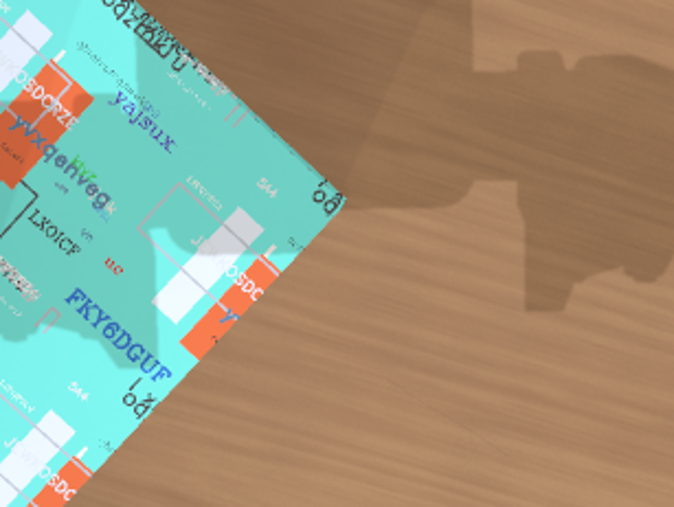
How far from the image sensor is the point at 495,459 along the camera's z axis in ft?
0.990

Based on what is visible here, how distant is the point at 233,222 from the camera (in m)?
0.273

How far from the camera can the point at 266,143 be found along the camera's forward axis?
272 millimetres

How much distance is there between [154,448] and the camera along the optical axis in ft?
0.996
